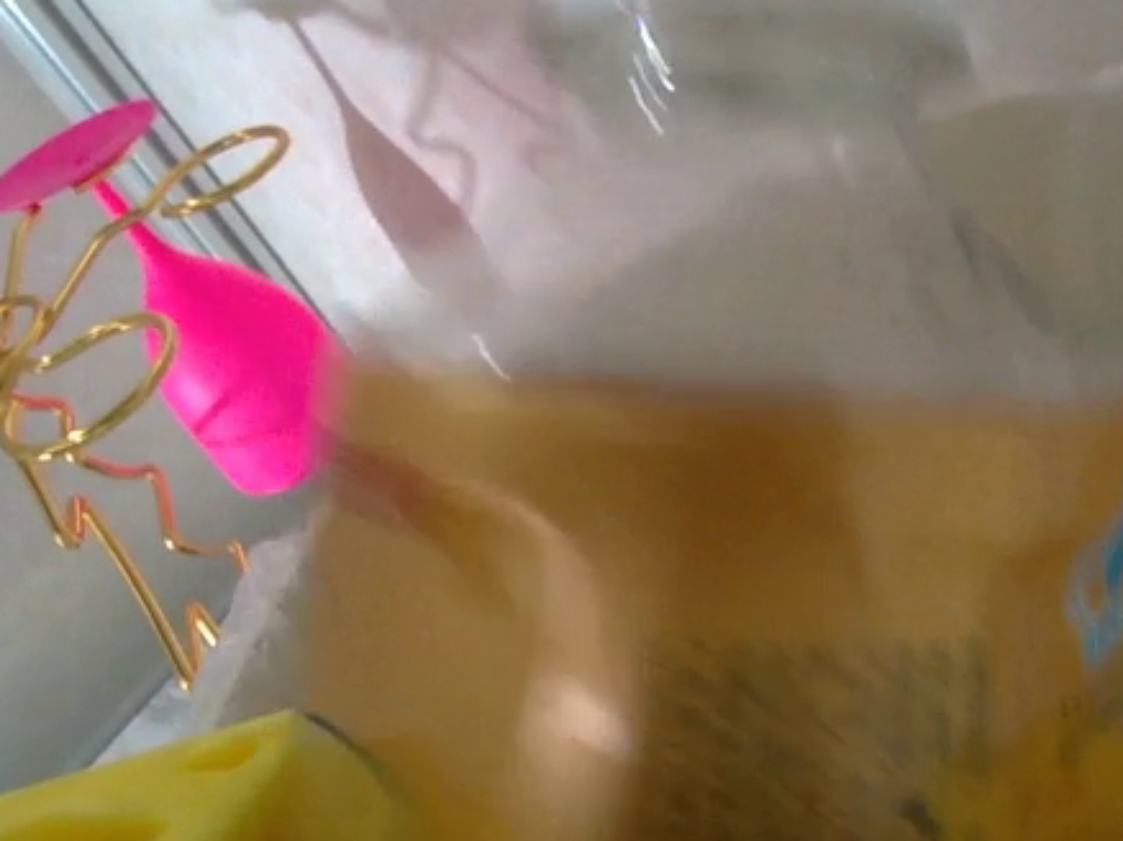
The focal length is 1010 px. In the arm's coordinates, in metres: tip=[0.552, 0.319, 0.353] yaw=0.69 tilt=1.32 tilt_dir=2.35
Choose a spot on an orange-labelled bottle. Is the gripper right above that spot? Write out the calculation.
Orange-labelled bottle: pixel (737, 519)
Going straight down, the gripper lands at: (690, 764)
Offset right in the picture ≈ 0.016 m
Offset up in the picture ≈ -0.007 m (as if seen from straight overhead; perspective puts the point's pixel above the landing spot)
Picture right, in the arm's axes = (cos(yaw), sin(yaw)) = (cos(0.69), sin(0.69)) = (0.771, 0.637)
Picture up, in the arm's axes = (-sin(yaw), cos(yaw)) = (-0.637, 0.771)
Move = offset right × picture right + offset up × picture up = 0.016 × (0.771, 0.637) + (-0.007) × (-0.637, 0.771) = (0.017, 0.005) m
New position = tip + move = (0.552, 0.319) + (0.017, 0.005) = (0.569, 0.324) m
Length of the move = √(0.017² + 0.005²) = 0.018 m
Lined up (within 0.02 m)? 0.018 < 0.02, so yes
